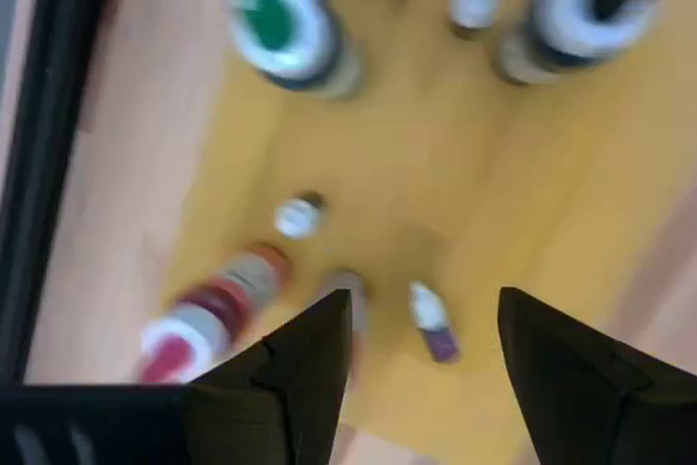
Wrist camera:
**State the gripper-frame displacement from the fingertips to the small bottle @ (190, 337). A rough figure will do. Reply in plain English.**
Estimate: 89 mm to the left, 38 mm down and 43 mm forward.

